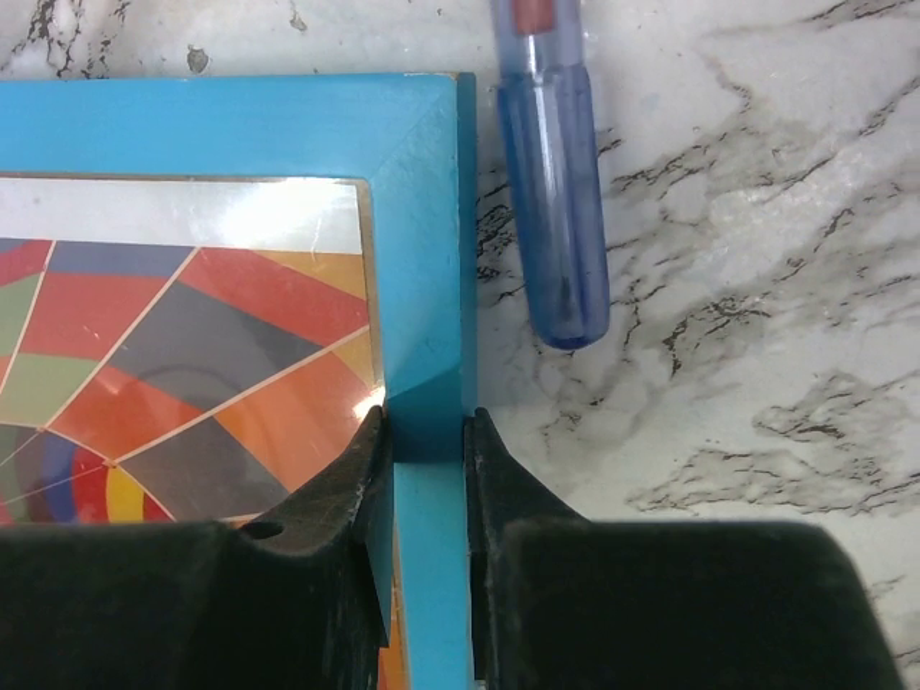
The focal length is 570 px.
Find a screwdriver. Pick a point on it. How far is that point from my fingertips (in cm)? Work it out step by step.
Where the fingertips would meet: at (442, 423), depth ≈ 14.9 cm
Screwdriver: at (544, 92), depth ≈ 11.0 cm
Ahead = object depth - fingertip depth = 11.0 - 14.9 = -3.9 cm
Right of the fingertips ≈ 2.1 cm
Down from the fingertips ≈ -7.0 cm
Total distance = sqrt(ahead^2 + right^2 + down^2) = sqrt((-3.9)^2 + 2.1^2 + (-7.0)^2) = 8.3 cm
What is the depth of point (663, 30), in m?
0.112
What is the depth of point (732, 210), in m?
0.123
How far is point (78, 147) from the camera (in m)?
0.128
